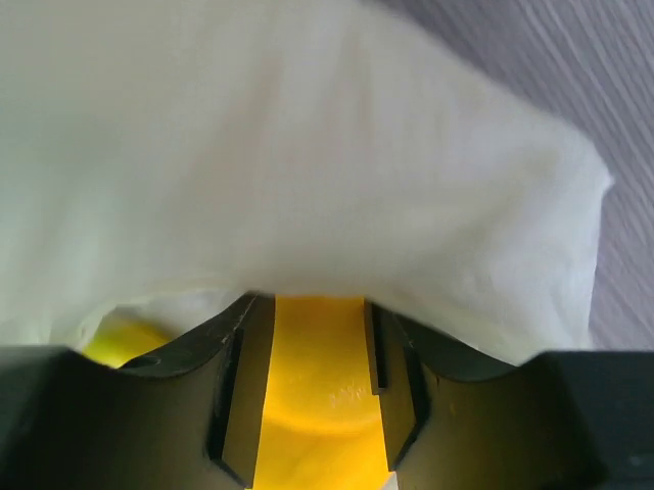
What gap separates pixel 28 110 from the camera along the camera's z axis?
153 millimetres

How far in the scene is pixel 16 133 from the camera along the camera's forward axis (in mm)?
157

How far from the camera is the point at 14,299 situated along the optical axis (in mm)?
194

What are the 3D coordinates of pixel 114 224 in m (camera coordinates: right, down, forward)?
(-0.097, -0.009, 0.181)

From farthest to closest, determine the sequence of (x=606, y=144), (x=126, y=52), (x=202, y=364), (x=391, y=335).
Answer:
(x=606, y=144)
(x=126, y=52)
(x=391, y=335)
(x=202, y=364)

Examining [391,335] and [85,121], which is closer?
[391,335]

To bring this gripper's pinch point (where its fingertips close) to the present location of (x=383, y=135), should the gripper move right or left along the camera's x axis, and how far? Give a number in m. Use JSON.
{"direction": "right", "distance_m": 0.026}

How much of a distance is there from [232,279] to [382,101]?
10.6 centimetres

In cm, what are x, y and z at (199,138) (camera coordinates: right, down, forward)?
(-5.2, -4.3, 16.3)

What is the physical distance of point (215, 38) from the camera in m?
0.14

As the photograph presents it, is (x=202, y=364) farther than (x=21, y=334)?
No

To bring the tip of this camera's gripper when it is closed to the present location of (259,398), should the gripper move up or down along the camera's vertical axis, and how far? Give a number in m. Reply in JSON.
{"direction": "down", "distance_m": 0.027}

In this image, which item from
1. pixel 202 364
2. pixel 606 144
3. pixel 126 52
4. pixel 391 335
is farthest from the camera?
pixel 606 144

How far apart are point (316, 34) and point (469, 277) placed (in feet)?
0.43

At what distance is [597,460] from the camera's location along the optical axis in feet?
0.10

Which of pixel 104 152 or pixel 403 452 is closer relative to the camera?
pixel 403 452

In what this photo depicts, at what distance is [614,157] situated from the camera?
0.584 ft

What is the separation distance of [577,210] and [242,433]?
0.18 m

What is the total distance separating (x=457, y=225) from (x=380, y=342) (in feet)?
0.29

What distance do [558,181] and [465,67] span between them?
0.07 m

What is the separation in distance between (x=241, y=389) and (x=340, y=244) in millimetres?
105

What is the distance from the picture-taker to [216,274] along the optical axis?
0.634 ft

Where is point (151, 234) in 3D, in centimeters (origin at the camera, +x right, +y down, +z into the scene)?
(-8.2, -0.5, 18.4)

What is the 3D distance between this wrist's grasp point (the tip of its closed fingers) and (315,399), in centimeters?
4.6

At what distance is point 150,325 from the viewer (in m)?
0.20

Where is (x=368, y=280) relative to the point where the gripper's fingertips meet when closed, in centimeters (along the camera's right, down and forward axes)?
(2.2, -0.1, 4.5)

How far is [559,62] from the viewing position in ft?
0.51
